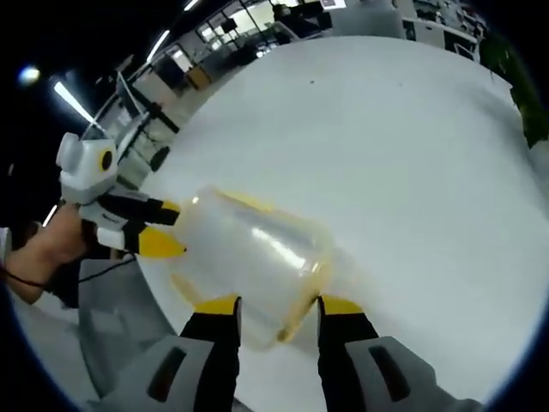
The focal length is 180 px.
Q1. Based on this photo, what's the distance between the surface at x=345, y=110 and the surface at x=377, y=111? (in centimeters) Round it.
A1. 6

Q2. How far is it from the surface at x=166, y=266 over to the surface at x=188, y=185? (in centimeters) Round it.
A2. 18

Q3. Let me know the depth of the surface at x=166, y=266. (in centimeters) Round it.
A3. 29

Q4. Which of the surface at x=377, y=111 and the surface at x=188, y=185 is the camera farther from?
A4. surface at x=188, y=185

